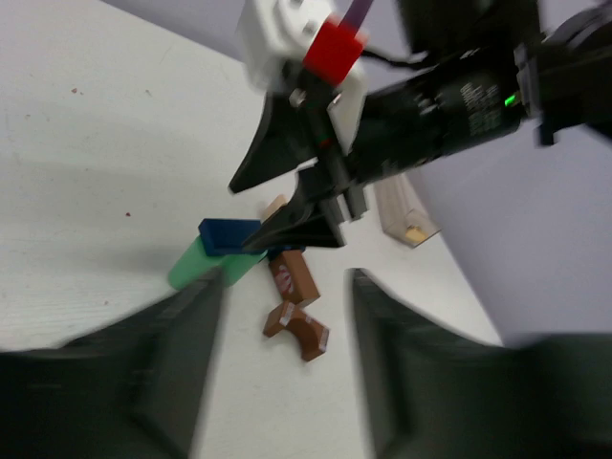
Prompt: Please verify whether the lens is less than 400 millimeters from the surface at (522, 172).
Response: no

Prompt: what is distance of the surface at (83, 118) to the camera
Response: 38.9 centimeters

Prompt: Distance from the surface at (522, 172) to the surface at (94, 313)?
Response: 79.0 centimeters

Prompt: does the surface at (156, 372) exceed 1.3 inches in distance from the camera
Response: yes

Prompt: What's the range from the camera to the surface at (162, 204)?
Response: 39.0 centimeters

